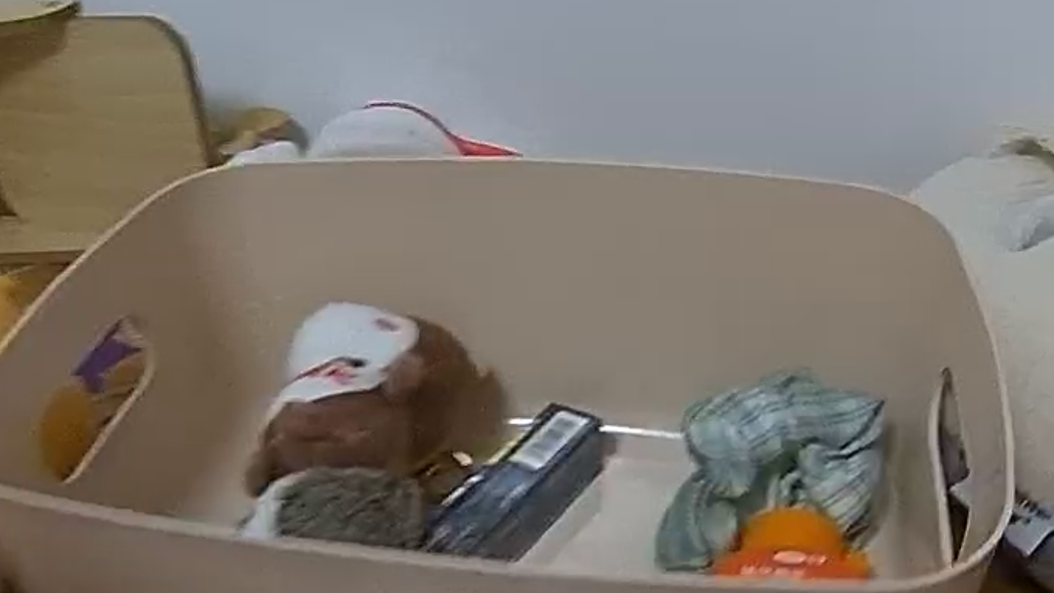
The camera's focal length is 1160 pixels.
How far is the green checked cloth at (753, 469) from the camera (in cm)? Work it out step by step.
Physical size ≈ 7.1 cm
Edge pixels: (684, 482), (881, 446)
Size in the image = √((881 − 684)² + (482 − 446)²) = 200 px
Distance = focal length × physical size / size in the image = 1160 × 7.1 / 200 = 41.2 cm
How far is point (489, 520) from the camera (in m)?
0.40
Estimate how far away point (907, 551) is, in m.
0.37
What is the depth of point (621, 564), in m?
0.41
